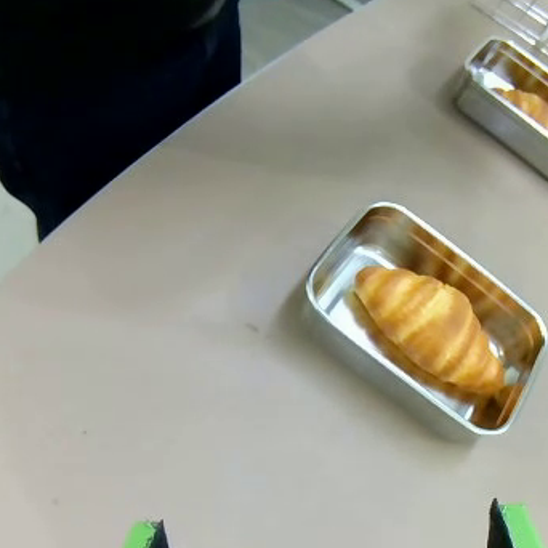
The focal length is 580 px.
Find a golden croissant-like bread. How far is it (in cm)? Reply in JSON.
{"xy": [422, 316], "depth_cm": 43.8}
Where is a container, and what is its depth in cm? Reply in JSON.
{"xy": [386, 236], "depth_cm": 46.6}
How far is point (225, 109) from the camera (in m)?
0.508
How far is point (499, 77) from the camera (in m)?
0.628
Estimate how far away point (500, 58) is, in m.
0.614
